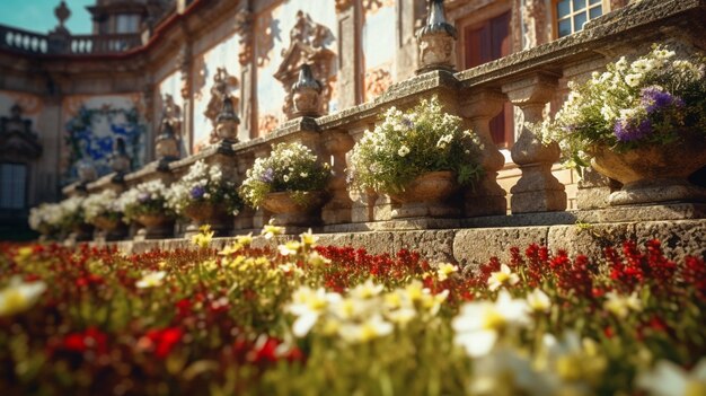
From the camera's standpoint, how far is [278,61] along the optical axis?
13688mm

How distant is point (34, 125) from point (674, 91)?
942 inches

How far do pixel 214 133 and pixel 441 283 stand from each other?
14.5 metres

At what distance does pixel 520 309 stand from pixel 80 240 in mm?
12801

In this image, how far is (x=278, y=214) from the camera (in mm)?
6016

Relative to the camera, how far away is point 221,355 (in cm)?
154

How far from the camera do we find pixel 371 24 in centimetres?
1073

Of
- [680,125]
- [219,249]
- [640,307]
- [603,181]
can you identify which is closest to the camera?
[640,307]

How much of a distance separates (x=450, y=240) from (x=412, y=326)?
230 cm

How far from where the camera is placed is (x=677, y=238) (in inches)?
112

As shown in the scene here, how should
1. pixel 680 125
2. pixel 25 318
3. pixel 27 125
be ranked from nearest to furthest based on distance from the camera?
pixel 25 318
pixel 680 125
pixel 27 125

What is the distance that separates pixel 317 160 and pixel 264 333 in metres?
3.95

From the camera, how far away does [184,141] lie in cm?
1802

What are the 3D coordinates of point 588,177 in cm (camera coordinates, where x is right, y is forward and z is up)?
(166, 365, 14)

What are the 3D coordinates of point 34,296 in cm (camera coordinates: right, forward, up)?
(-85, 138, -26)

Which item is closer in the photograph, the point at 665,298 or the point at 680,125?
the point at 665,298

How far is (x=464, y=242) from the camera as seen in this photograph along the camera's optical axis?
390cm

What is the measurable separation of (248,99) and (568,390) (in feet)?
47.5

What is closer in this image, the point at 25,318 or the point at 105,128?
the point at 25,318

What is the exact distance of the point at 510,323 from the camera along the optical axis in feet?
4.23

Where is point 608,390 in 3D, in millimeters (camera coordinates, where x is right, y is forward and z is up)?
(617, 1246, -466)

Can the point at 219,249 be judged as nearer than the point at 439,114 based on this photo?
No

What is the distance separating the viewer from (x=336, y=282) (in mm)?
3178
